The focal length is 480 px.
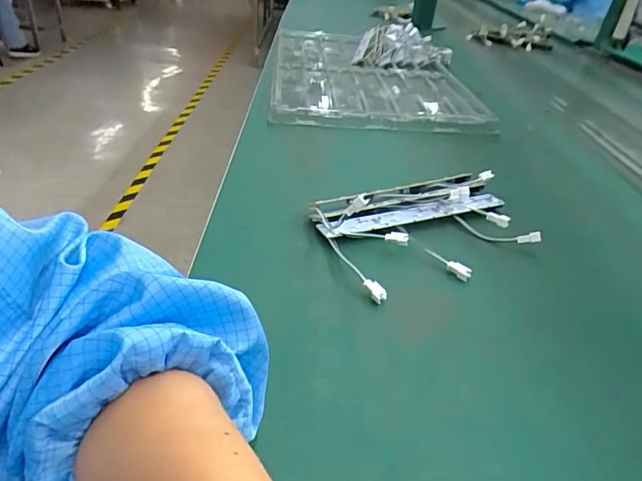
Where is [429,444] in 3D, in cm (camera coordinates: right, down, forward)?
(5.9, 11.2, 26.4)

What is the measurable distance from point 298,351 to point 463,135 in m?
0.461

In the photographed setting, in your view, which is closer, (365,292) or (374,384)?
(374,384)

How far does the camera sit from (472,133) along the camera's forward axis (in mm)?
664

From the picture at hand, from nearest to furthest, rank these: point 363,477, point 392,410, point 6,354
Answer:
point 6,354, point 363,477, point 392,410

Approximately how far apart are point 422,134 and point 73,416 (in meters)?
0.573

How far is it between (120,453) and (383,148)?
554mm

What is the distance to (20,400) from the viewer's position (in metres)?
0.202

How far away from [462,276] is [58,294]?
28.7 cm

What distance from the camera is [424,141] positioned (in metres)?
0.665

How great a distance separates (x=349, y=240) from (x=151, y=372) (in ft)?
0.779

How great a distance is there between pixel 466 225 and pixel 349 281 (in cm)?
15.0

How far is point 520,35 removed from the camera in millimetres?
1238

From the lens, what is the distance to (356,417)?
0.894 feet

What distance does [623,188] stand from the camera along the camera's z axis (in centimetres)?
49.6

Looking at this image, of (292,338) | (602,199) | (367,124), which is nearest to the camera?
(292,338)

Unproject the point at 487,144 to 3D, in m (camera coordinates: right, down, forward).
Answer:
(0.231, -0.133, 0.664)

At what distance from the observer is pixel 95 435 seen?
0.194 meters

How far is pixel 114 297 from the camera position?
214 millimetres

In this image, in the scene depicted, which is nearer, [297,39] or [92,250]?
[92,250]

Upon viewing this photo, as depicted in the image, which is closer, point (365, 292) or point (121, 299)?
point (121, 299)

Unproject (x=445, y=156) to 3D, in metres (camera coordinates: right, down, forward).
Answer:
(0.173, -0.118, 0.669)

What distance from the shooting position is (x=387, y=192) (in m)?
0.466
